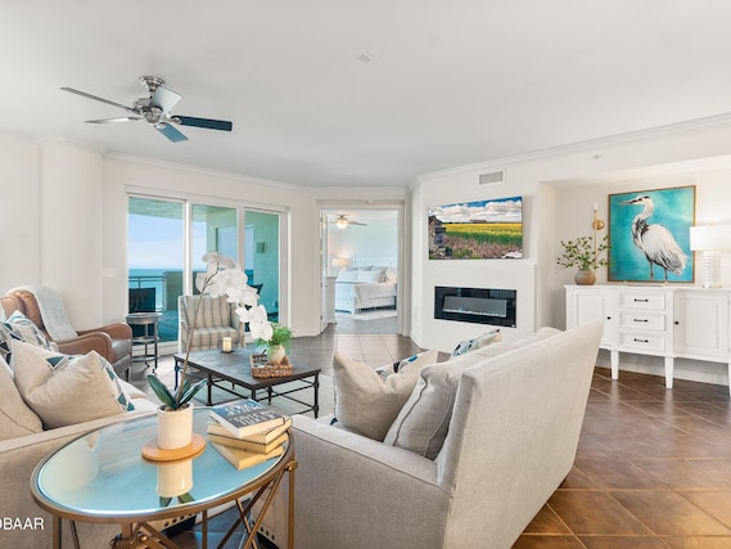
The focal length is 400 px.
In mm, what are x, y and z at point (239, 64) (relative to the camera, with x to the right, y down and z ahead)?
(-873, -1444, 2754)

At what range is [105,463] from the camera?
3.87 feet

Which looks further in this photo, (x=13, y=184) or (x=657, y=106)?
(x=13, y=184)

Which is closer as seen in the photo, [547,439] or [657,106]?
[547,439]

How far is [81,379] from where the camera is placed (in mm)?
1389

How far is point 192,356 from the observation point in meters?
3.42

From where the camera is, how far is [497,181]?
530 cm

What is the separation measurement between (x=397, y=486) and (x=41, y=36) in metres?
3.16

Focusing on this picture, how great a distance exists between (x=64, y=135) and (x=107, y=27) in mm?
2607

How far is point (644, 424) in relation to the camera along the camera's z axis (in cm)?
319

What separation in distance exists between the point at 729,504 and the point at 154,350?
5.34 meters

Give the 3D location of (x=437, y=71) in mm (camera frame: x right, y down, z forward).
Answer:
(504, -1436, 2879)

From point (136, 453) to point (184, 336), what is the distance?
3.66 metres

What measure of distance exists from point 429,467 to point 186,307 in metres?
4.05

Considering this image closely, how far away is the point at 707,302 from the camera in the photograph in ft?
13.2

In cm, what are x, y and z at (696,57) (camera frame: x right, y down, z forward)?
(217, -143, 274)

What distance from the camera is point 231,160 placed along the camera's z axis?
17.3ft

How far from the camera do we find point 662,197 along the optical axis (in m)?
4.62

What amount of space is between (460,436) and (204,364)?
2.59m

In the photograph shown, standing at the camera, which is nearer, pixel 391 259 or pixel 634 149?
pixel 634 149

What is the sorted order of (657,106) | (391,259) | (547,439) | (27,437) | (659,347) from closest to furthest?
(27,437) → (547,439) → (657,106) → (659,347) → (391,259)

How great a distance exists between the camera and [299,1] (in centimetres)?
211

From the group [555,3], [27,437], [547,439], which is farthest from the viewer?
[555,3]
